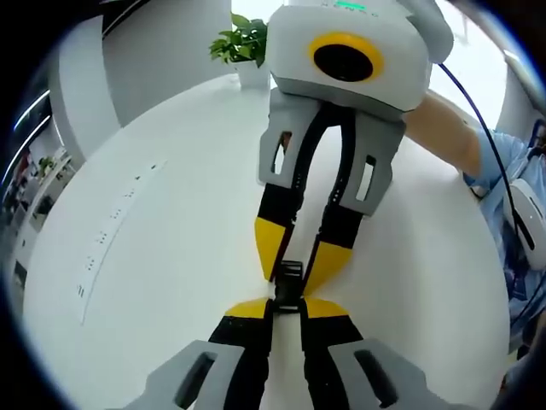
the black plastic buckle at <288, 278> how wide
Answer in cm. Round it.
2 centimetres

